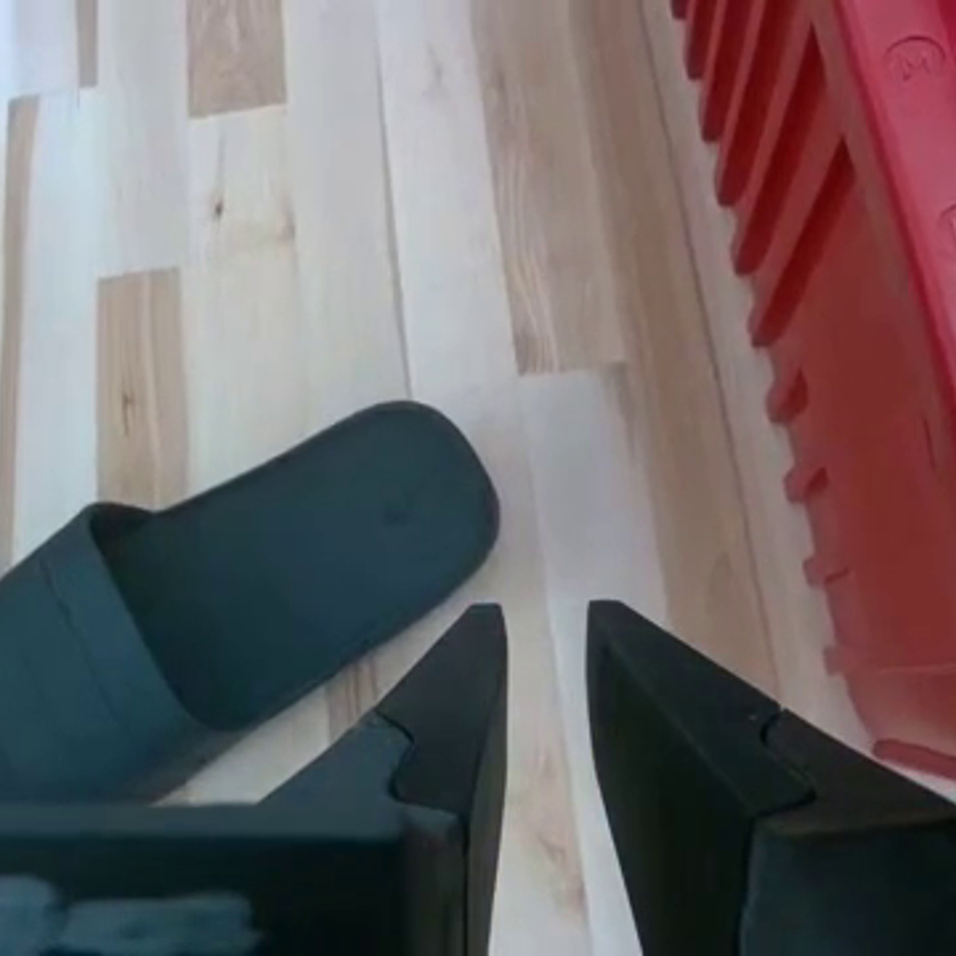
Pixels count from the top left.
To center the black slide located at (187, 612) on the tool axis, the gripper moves 108 mm to the left and 91 mm down.
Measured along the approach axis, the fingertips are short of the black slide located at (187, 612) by 169 mm.
